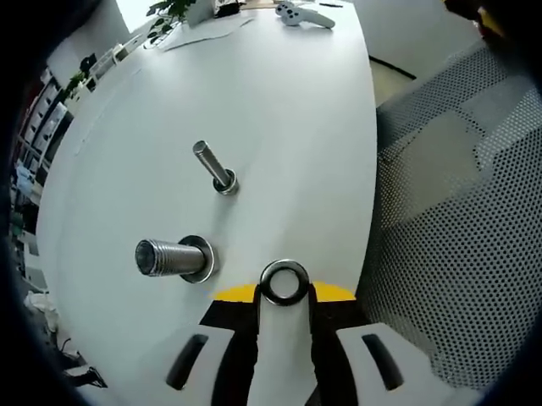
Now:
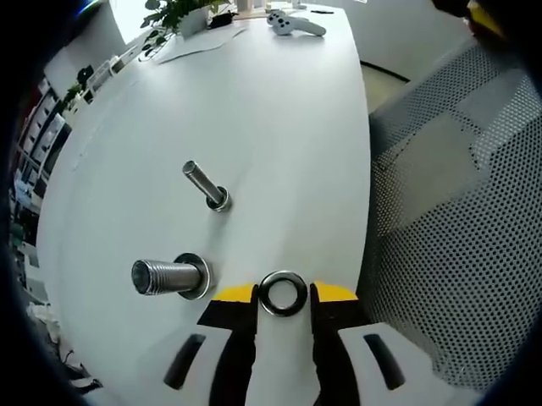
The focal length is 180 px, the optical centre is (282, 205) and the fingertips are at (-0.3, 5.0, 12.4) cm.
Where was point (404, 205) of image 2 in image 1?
[407, 200]
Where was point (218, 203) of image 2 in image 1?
[225, 186]
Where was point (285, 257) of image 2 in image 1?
[288, 246]
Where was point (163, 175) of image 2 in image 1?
[169, 159]
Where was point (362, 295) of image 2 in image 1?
[362, 294]
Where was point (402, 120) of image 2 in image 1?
[408, 115]
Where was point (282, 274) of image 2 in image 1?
[284, 262]
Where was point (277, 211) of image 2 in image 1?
[282, 198]
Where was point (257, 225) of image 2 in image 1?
[262, 210]
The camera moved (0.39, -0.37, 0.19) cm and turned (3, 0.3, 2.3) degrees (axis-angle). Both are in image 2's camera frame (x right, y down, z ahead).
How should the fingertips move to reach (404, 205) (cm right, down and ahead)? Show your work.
In image 1: (407, 200)
Lens distortion: too large to triangulate
Estimated depth ~ 13.4 cm
Right of the camera ~ 11.0 cm
Down from the camera ~ 0.1 cm
Offset = (right, down, depth) - fingertips = (11.0, 0.1, 13.4) - (-0.3, 5.0, 12.4) = (11.3, -4.9, 1.0) cm
Is that point where the fingertips would close? no
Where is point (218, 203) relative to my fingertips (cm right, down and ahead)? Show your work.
In image 1: (225, 186)
Lens distortion: small
Corrected for the turn = (225, 186) rotated by (-3, -0.3, -2.3) degrees = (224, 198)
Disparity in x = 224 - 218 = 6 px, too small to triangulate
Estimated depth ~ 13.4 cm
Right of the camera ~ -5.0 cm
Down from the camera ~ -0.2 cm
Offset = (right, down, depth) - fingertips = (-5.0, -0.2, 13.4) - (-0.3, 5.0, 12.4) = (-4.7, -5.2, 1.0) cm
Is that point where the fingertips would close? no
